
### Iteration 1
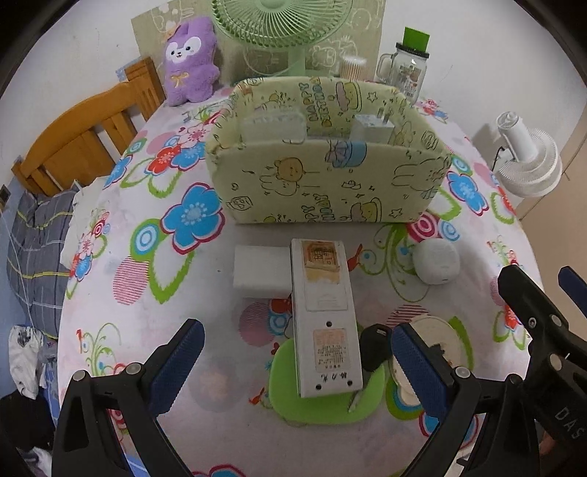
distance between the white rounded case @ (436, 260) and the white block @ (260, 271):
163 mm
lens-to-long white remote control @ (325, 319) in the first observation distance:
153 mm

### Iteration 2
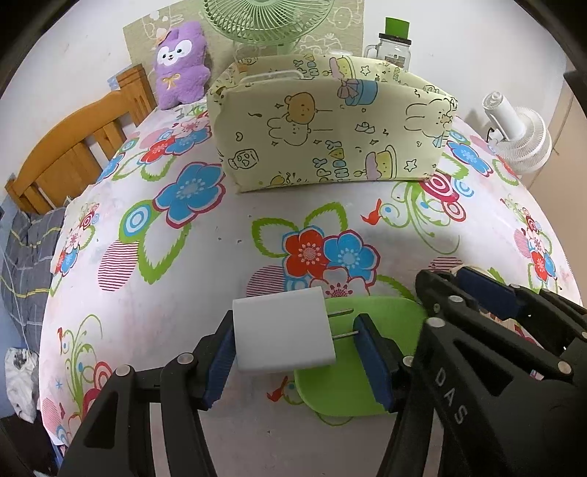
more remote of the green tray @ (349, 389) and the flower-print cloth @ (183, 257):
The flower-print cloth
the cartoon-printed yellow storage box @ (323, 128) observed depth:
141 mm
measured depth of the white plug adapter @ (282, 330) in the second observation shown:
99 mm
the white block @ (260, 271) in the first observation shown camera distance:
176 mm
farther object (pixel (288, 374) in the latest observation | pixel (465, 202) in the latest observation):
Pixel (465, 202) in the latest observation
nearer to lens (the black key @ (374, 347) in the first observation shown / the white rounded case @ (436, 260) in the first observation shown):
The black key
